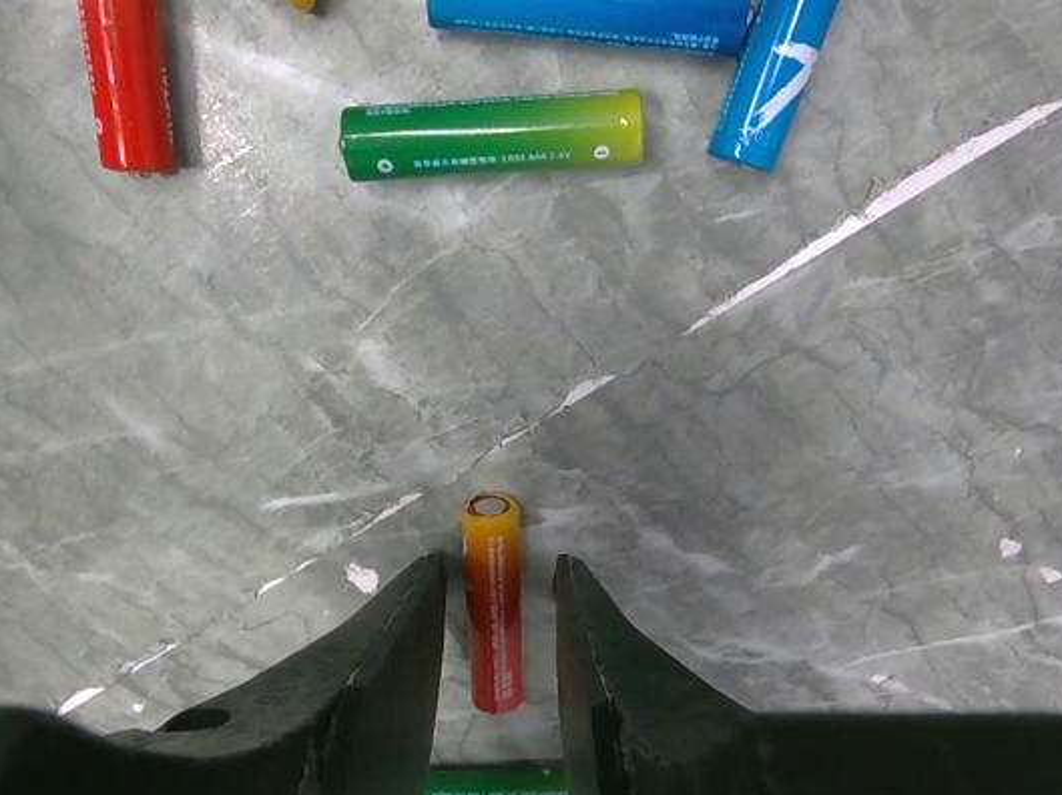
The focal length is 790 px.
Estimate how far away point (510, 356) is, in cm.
13.3
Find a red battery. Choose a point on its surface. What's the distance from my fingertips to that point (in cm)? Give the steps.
Where the fingertips would meet: at (496, 575), depth ≈ 14.9 cm
Red battery: at (129, 81), depth ≈ 11.0 cm
Forward = object depth - fingertip depth = 11.0 - 14.9 = -3.9 cm
Right of the fingertips ≈ -5.0 cm
Down from the fingertips ≈ -7.4 cm
Total distance = √(forward² + right² + down²) = √((-3.9)² + (-5.0)² + (-7.4)²) = 9.7 cm
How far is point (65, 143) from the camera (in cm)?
12.1
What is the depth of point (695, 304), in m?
0.13
